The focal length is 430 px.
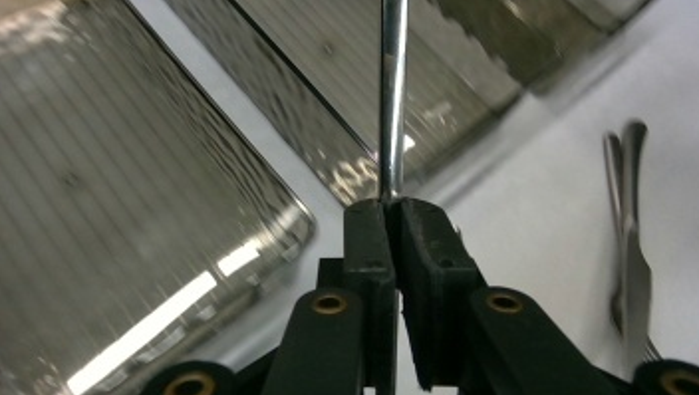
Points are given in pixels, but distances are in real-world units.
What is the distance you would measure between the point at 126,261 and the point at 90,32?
169 mm

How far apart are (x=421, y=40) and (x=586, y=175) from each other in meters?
0.17

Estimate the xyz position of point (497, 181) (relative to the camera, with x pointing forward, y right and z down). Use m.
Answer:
(0.312, 0.108, -0.011)

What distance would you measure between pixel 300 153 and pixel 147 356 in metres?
0.15

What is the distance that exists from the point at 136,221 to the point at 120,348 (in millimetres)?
71

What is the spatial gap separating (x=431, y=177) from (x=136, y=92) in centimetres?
20.9

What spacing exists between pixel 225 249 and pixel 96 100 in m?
0.13

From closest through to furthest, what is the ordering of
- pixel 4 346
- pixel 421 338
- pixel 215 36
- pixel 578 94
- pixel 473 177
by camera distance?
pixel 421 338
pixel 4 346
pixel 215 36
pixel 473 177
pixel 578 94

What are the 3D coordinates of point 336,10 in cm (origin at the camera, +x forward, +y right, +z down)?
(34.9, -1.0, -15.1)

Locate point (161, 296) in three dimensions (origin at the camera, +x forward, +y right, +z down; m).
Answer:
(0.238, -0.104, 0.055)

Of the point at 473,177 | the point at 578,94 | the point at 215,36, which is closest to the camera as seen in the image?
the point at 215,36

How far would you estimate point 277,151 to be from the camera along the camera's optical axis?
0.29 metres

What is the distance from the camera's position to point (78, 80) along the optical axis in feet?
0.93

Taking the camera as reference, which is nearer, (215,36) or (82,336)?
(82,336)

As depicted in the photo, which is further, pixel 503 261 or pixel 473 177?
pixel 473 177

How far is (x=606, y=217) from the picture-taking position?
317 millimetres

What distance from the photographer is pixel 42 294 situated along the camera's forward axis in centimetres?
22.8

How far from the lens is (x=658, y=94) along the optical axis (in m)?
0.38

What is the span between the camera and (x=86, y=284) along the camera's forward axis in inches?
9.21

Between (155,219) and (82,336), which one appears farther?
(155,219)

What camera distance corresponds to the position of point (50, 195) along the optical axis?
0.25 metres

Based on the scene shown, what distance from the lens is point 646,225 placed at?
12.59 inches

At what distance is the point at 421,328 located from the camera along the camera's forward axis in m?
0.08
